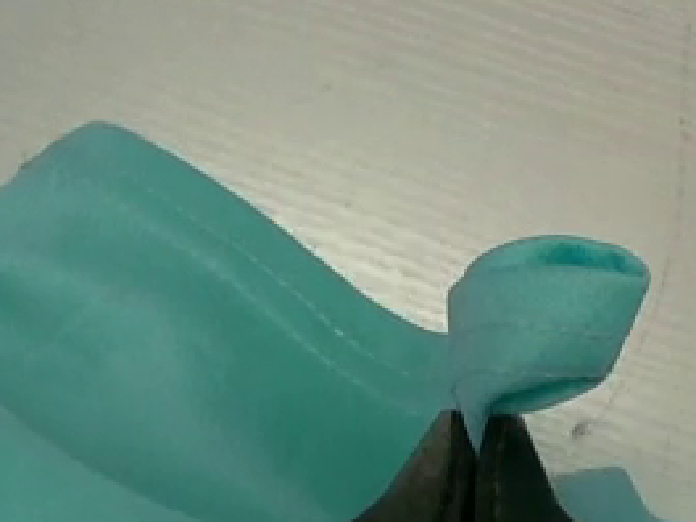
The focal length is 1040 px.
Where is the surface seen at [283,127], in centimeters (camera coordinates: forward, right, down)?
(27.7, -1.6, -3.4)

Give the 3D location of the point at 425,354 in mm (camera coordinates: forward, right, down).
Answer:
(259, 20, 24)

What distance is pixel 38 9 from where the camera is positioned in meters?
0.29

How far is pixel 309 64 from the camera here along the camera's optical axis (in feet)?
0.92

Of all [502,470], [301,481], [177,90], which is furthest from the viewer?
[177,90]

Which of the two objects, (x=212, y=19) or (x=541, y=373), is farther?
(x=212, y=19)

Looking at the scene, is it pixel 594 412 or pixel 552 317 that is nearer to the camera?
pixel 552 317

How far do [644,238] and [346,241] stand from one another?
0.08m

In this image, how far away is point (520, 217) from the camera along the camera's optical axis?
269 millimetres

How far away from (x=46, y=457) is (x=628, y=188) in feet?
0.53

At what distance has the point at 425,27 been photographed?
279mm

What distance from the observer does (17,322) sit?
0.27 metres

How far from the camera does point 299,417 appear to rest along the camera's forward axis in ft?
0.83

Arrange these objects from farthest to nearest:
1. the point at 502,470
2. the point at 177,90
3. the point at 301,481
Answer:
the point at 177,90, the point at 301,481, the point at 502,470

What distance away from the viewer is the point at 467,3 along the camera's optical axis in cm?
28.0

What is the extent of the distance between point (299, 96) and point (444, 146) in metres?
0.04

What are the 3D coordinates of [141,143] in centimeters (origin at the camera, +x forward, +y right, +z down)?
(27.9, -5.2, -3.0)

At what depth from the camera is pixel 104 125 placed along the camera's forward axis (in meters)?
0.28

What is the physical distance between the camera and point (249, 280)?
26.4cm

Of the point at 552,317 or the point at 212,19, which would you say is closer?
the point at 552,317

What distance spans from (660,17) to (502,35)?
44mm

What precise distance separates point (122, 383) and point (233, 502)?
39mm

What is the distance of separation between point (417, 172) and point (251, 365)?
6.6 centimetres
